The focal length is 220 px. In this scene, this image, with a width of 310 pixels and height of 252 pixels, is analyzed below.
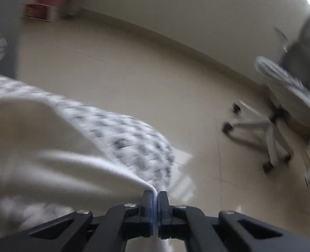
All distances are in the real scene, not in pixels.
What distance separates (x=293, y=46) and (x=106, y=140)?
135.8cm

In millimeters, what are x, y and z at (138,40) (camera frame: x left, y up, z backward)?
(136, 705, -1699)

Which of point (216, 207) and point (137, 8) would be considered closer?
point (216, 207)

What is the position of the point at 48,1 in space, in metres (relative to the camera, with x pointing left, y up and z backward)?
(0.833, 0.998, -1.359)

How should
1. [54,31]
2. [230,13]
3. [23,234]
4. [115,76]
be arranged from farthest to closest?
[230,13] → [54,31] → [115,76] → [23,234]

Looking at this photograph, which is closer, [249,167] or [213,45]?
[249,167]

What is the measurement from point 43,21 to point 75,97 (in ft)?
3.342

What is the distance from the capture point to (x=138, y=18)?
173.2 centimetres

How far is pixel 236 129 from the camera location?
4.168 feet

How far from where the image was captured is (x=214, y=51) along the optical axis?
180.6 centimetres

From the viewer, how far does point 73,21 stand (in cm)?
159.2

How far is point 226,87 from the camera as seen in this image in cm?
169.8

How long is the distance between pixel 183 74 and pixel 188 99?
12.88 inches

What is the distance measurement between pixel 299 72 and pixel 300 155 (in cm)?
69.8

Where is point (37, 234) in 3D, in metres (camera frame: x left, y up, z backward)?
(0.043, -0.039, -0.064)

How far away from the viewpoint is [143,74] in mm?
1321

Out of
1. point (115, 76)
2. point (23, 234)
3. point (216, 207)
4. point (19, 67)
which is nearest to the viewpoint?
point (23, 234)

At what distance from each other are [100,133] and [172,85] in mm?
1123

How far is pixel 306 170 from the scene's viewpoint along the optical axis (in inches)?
51.31

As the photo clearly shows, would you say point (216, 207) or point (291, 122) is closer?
point (216, 207)

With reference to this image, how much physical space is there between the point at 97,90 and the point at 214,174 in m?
0.682

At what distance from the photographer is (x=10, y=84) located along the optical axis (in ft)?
0.967

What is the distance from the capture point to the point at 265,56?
1.735 m
